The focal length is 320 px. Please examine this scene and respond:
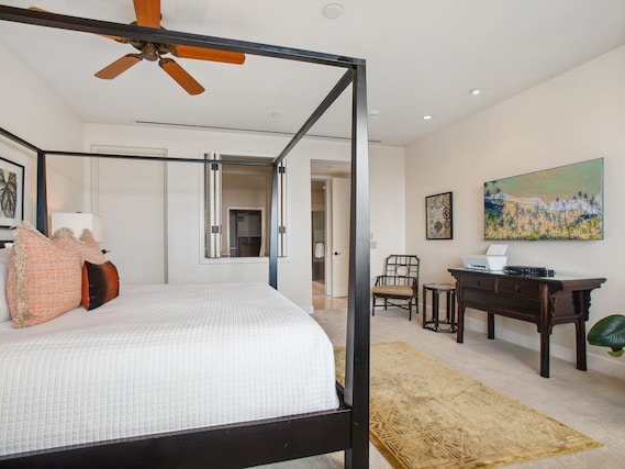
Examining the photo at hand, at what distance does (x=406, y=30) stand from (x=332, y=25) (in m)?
0.54

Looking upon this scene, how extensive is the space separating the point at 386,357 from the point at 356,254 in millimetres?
1977

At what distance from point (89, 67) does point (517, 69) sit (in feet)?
12.1

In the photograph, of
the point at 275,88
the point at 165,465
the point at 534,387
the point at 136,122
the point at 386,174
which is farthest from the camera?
the point at 386,174

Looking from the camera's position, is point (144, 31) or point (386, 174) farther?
point (386, 174)

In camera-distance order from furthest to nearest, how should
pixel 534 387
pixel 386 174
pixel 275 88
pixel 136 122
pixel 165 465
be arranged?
pixel 386 174, pixel 136 122, pixel 275 88, pixel 534 387, pixel 165 465

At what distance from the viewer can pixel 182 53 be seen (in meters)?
2.06

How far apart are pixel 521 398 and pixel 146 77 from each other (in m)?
3.92

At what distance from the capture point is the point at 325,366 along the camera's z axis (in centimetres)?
131

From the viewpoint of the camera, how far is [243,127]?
14.0ft

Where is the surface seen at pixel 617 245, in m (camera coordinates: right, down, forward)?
(2.38, 0.09, 2.54)

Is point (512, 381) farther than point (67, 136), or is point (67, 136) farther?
point (67, 136)

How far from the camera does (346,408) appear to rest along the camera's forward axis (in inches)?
51.6

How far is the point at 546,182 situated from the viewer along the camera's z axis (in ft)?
9.90

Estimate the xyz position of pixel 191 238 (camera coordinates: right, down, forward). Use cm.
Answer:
(-159, 6, 424)

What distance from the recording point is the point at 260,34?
2.36m

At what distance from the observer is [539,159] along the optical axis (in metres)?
3.10

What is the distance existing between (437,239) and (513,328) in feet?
4.84

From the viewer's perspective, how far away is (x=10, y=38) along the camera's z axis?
234cm

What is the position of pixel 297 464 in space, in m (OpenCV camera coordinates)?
(-0.07, 1.11, 1.56)

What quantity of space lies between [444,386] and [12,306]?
2.57 meters

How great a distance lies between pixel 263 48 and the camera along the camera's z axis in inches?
50.5

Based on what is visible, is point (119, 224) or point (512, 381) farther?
point (119, 224)
